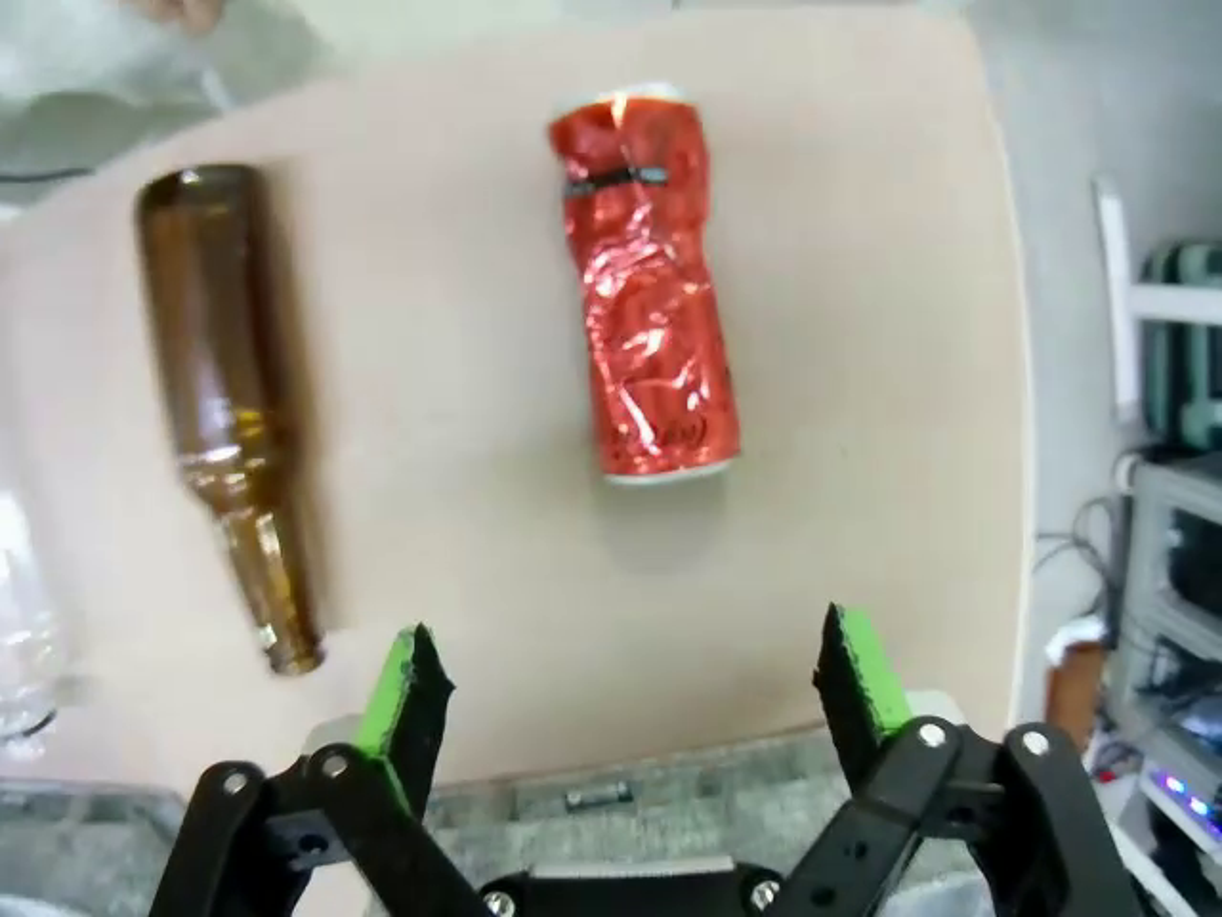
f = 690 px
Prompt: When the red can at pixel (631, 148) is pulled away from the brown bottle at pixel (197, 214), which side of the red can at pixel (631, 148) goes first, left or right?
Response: right

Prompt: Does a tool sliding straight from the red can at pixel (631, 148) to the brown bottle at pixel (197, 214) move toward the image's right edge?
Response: no

